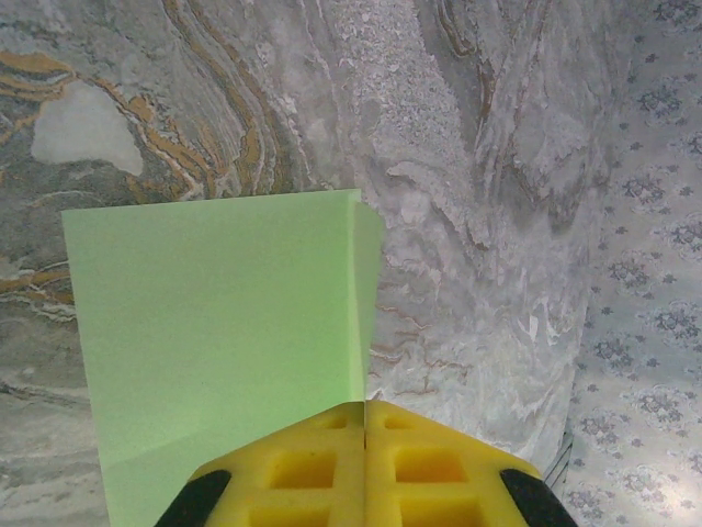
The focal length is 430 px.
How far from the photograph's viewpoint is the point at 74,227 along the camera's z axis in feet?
0.30

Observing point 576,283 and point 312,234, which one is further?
point 576,283

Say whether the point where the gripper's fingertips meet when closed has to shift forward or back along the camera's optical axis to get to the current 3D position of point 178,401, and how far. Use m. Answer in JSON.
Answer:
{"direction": "forward", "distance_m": 0.020}

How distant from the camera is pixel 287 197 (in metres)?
0.13

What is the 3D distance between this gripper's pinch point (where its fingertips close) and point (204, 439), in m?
0.05

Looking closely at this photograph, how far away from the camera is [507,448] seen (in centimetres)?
37.7

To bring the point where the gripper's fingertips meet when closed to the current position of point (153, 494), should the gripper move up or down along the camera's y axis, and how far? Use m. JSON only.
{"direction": "down", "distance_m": 0.026}

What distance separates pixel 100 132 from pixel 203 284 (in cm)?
4.2

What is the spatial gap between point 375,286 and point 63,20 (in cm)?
13.0

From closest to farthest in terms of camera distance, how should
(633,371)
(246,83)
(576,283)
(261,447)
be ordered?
(261,447) < (246,83) < (576,283) < (633,371)

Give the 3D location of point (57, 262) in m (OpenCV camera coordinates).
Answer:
(-0.063, 0.000, 0.090)

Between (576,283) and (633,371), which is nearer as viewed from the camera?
(576,283)

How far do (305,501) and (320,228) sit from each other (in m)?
0.10

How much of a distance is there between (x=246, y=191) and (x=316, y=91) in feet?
0.14

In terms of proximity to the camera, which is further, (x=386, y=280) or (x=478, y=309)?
(x=478, y=309)

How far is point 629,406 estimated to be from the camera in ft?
1.94

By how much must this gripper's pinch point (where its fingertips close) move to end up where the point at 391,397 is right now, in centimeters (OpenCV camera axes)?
(1.5, 2.9, 11.3)

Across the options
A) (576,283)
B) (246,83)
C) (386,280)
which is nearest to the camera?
(246,83)

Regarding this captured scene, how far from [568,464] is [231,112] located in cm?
72.2

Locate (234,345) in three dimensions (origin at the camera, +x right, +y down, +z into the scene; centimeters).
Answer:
(-3.4, 2.3, 12.1)

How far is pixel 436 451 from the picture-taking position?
0.07 meters

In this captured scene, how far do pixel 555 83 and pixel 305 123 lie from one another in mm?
261

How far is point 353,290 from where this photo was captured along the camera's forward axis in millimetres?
158

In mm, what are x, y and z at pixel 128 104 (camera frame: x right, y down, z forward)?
(-51, -36, 96)

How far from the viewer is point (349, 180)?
158 millimetres

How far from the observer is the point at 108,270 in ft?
0.32

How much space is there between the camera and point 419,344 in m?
0.22
